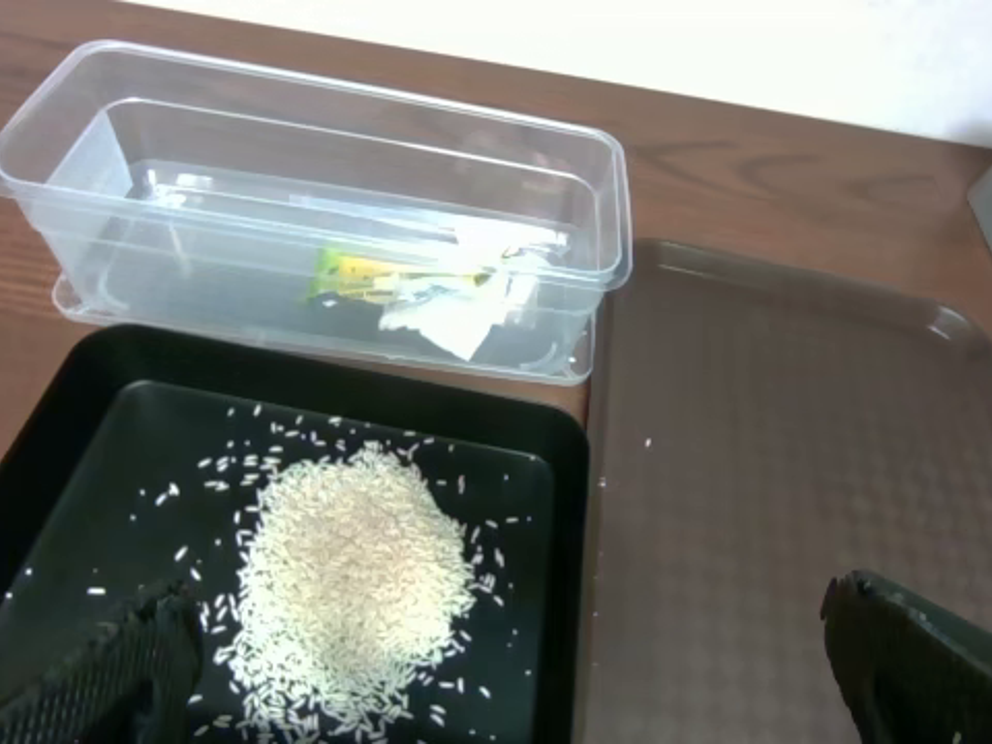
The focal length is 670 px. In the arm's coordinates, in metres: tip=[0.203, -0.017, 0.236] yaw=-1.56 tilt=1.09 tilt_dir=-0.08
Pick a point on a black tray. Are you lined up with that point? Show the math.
Black tray: pixel (129, 420)
Where the gripper would land if lowered vertically: below the picture
Gap right in the picture ≈ -0.164 m
Gap up in the picture ≈ 0.159 m
Picture right, in the arm's axes = (cos(yaw), sin(yaw)) = (cos(-1.56), sin(-1.56)) = (0.011, -1.000)
Picture up, in the arm's axes = (-sin(yaw), cos(yaw)) = (1.000, 0.011)
Move = gap right · picture right + gap up · picture up = -0.164 · (0.011, -1.000) + 0.159 · (1.000, 0.011) = (0.157, 0.166) m
Goal = tip + move = (0.203, -0.017) + (0.157, 0.166) = (0.360, 0.149) m
Length of the move = √(0.157² + 0.166²) = 0.228 m
Lined up (within 0.02 m)? 0.228 ≥ 0.02, so no
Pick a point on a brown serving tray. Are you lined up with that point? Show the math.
Brown serving tray: pixel (815, 453)
Where the gripper would land if lowered vertically: below the picture
Gap right in the picture ≈ 0.239 m
Gap up in the picture ≈ 0.178 m
Picture right, in the arm's axes = (cos(yaw), sin(yaw)) = (cos(-1.56), sin(-1.56)) = (0.011, -1.000)
Picture up, in the arm's axes = (-sin(yaw), cos(yaw)) = (1.000, 0.011)
Move = gap right · picture right + gap up · picture up = 0.239 · (0.011, -1.000) + 0.178 · (1.000, 0.011) = (0.181, -0.237) m
Goal = tip + move = (0.203, -0.017) + (0.181, -0.237) = (0.384, -0.254) m
Length of the move = √(0.181² + (-0.237)²) = 0.298 m
Lined up (within 0.02 m)? 0.298 ≥ 0.02, so no
